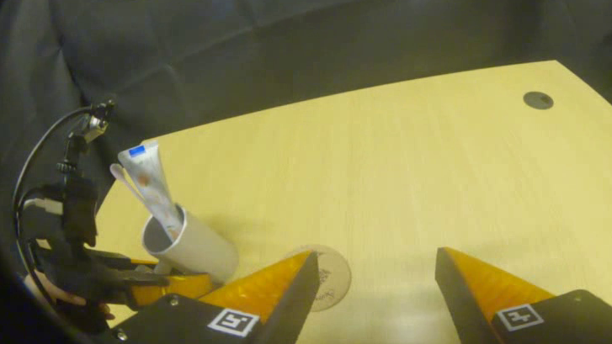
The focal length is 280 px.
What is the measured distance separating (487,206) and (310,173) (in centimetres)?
23.9

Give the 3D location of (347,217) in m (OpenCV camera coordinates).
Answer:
(0.046, 0.060, 0.308)

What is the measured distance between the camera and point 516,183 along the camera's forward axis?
239 millimetres

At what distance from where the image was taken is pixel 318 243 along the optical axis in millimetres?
294

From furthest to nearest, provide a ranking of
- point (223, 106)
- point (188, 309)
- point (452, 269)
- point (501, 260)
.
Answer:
point (223, 106)
point (501, 260)
point (452, 269)
point (188, 309)

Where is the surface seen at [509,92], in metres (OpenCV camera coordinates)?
(0.336, -0.147, 0.341)

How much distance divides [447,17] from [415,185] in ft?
1.271

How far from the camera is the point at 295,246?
0.990 ft

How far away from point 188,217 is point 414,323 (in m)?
0.247

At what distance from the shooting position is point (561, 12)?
262 millimetres

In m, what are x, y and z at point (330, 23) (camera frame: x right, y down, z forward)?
(0.033, -0.335, 0.468)

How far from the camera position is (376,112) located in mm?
442

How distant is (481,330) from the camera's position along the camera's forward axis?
0.069 meters

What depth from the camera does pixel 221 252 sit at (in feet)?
0.978

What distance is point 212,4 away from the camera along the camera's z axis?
485 millimetres

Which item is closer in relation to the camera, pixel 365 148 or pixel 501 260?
pixel 501 260

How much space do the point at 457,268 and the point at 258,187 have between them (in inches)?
12.79

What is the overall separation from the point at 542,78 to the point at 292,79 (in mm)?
533

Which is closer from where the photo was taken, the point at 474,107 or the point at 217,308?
the point at 217,308

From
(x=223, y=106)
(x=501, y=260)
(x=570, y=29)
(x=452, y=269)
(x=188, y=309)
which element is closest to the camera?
(x=188, y=309)

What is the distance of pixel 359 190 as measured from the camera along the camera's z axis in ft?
1.087

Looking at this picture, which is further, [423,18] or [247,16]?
[247,16]

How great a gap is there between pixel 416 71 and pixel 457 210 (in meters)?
0.381
